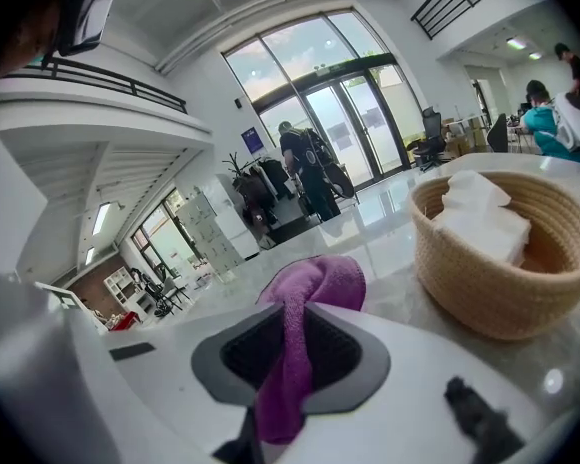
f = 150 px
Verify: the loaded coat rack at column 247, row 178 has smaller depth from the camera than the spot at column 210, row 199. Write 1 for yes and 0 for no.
1
